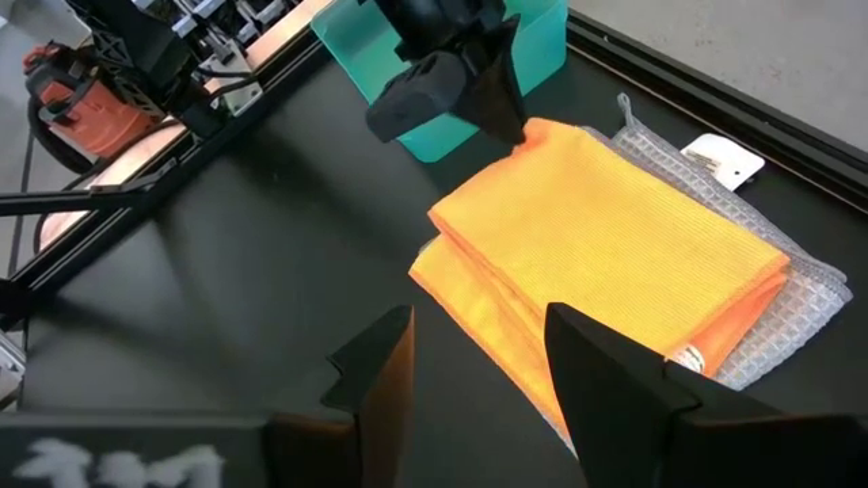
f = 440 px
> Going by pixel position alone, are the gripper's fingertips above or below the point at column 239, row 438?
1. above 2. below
1
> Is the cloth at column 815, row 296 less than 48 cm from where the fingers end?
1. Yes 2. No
1
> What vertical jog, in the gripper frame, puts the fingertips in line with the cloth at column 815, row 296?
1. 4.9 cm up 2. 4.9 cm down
2
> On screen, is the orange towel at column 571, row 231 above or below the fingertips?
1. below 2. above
2
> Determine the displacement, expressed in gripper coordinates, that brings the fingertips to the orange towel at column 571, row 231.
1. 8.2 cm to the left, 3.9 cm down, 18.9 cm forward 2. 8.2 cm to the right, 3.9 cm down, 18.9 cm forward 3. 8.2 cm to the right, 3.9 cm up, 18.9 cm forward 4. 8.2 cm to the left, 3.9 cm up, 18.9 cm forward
2
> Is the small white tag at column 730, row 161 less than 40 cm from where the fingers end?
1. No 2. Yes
2
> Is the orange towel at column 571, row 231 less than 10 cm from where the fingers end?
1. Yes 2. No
2
